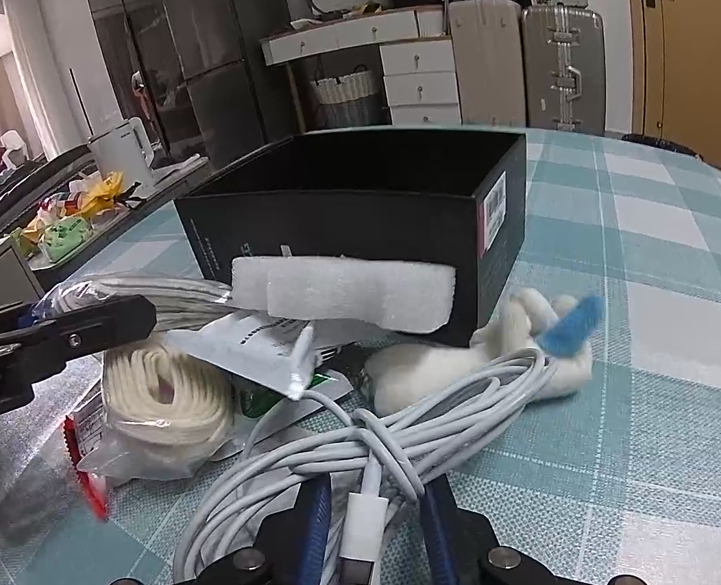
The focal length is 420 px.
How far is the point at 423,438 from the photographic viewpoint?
0.106 metres

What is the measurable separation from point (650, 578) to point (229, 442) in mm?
164

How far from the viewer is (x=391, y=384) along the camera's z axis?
0.142m

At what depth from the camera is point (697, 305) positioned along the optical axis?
187 millimetres

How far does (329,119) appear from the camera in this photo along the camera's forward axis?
2069 millimetres

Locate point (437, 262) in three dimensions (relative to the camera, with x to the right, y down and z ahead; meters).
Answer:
(0.030, -0.013, 0.165)

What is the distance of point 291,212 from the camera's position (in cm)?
18.5

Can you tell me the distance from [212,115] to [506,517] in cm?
263.1

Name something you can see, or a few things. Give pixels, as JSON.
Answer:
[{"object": "small white plush toy", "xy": [464, 368]}, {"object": "bundled white charging cable", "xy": [354, 451]}]

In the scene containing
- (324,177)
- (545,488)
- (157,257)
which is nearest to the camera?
(545,488)

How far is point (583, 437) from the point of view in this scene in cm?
13.7

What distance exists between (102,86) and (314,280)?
344.0 cm

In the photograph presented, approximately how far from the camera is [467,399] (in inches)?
4.93

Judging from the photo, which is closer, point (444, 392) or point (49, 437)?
point (444, 392)

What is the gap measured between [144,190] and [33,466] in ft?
3.279

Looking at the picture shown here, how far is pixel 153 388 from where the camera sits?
0.479 ft

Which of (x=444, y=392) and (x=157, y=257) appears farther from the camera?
(x=157, y=257)

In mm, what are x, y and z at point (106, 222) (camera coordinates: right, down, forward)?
(-609, -197, 882)
